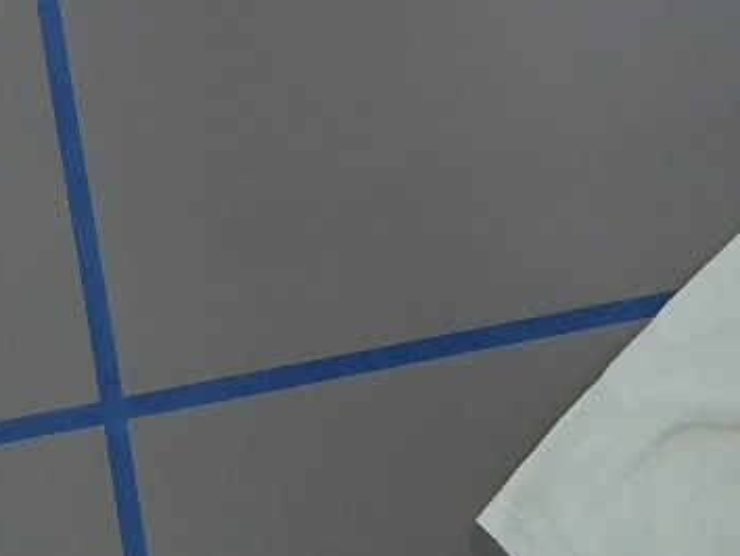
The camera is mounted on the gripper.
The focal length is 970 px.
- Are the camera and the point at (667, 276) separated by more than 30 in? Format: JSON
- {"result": false}
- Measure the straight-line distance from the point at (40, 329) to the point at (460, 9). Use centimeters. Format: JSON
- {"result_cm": 23.9}
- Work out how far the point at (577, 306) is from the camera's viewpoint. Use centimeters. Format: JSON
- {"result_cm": 44.0}
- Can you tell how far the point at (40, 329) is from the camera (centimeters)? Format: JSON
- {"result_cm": 42.7}
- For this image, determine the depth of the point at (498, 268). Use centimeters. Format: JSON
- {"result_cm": 43.9}
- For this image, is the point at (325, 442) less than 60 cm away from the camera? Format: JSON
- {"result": true}
